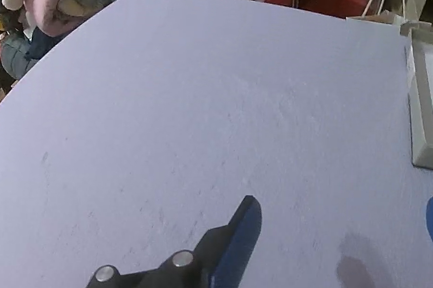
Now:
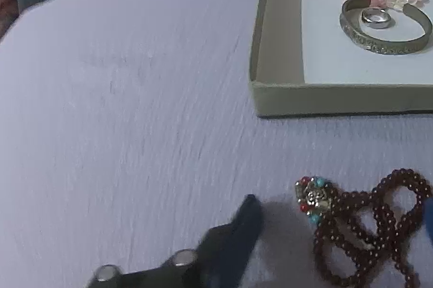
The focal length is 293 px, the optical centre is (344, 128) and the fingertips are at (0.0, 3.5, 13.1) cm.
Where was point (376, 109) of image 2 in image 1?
out of view
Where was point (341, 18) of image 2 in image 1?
out of view
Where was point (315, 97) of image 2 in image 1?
out of view
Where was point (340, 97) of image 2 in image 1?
out of view
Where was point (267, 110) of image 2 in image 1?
[422, 162]
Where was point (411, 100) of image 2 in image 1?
out of view
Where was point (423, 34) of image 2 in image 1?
out of view
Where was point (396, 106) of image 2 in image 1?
out of view
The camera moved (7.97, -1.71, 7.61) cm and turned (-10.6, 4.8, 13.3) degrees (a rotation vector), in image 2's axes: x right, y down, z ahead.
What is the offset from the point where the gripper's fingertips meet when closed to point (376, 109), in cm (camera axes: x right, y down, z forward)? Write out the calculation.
Same point in image 1: out of view, so can't triangulate
Depth ≈ 15.3 cm
Right of the camera = (x - centre x) × depth / focal length = (376 - 344) × 15.3 / 293 = 1.7 cm
Down from the camera = (y - centre y) × depth / focal length = (109 - 128) × 15.3 / 293 = -1.0 cm
From the fingertips = (right, down, depth) - fingertips = (1.7, -1.0, 15.3) - (0.0, 3.5, 13.1) = (1.7, -4.5, 2.2) cm
Would the fingertips close on that exact spot? no
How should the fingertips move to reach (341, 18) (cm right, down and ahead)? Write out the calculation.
Same point in image 1: out of view, so can't triangulate
Depth ≈ 19.5 cm
Right of the camera ≈ -0.3 cm
Down from the camera ≈ -7.7 cm
From the fingertips = (right, down, depth) - fingertips = (-0.3, -7.7, 19.5) - (0.0, 3.5, 13.1) = (-0.3, -11.2, 6.4) cm
Would the fingertips close on that exact spot? no
